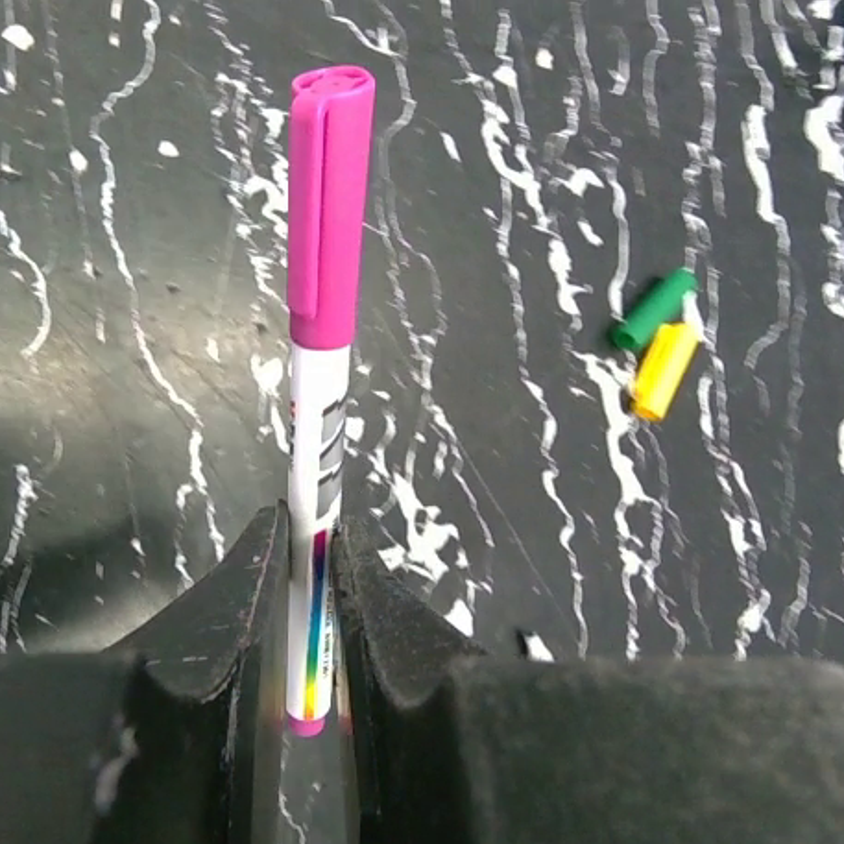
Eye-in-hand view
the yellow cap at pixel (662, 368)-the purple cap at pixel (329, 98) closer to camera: the purple cap
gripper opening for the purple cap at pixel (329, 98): 1.1cm
